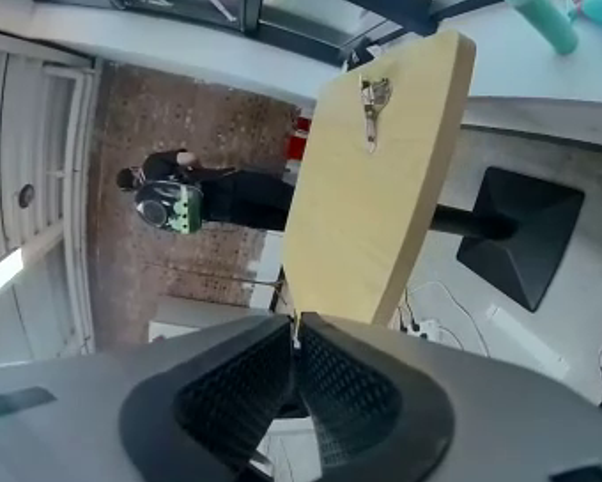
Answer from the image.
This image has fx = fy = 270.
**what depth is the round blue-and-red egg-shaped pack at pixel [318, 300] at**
not visible

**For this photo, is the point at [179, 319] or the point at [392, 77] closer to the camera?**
the point at [392, 77]

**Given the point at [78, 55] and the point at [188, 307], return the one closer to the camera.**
the point at [78, 55]

